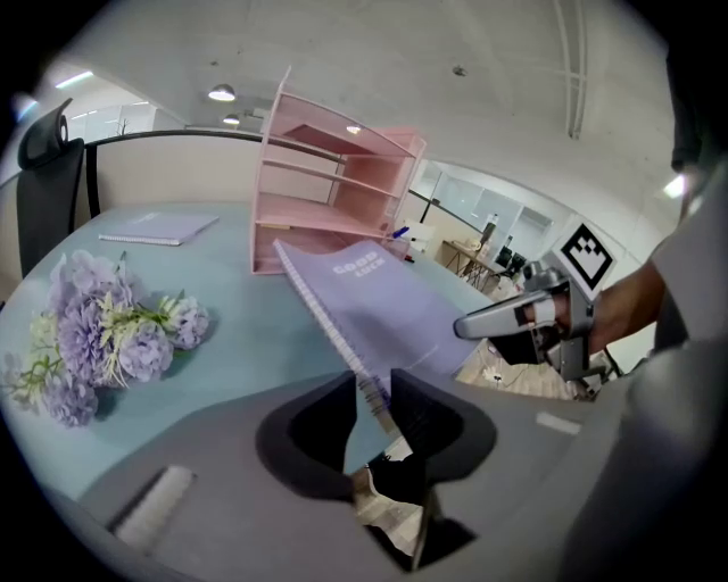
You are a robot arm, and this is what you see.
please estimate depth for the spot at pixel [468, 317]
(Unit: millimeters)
around 163 mm

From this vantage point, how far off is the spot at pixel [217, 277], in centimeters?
around 19.5 cm

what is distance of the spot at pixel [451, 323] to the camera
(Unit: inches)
around 7.4 in

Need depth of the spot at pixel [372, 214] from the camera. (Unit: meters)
around 0.384 m

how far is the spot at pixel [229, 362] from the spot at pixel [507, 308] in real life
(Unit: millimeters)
around 262 mm

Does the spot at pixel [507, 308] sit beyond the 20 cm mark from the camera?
no

